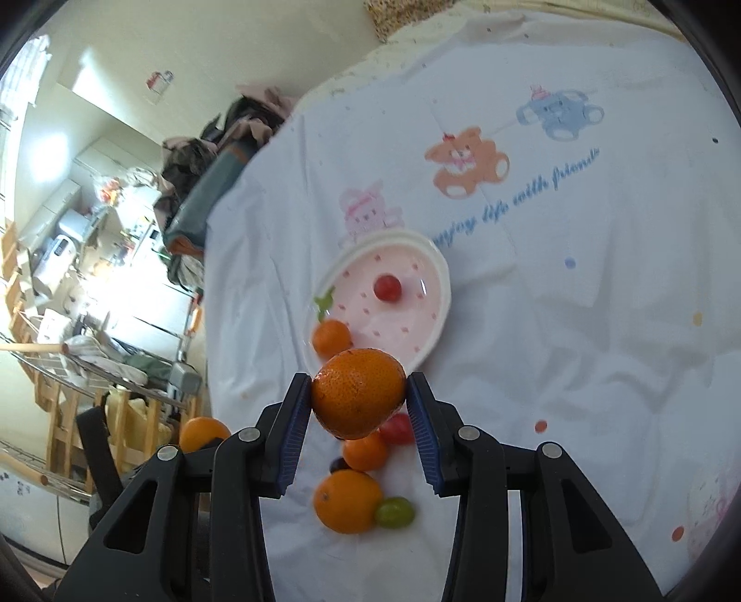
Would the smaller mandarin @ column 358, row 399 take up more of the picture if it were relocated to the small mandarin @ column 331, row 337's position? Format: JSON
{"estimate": "no"}

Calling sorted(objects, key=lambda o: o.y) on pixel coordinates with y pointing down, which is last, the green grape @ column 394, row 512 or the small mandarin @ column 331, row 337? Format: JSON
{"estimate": "the green grape"}

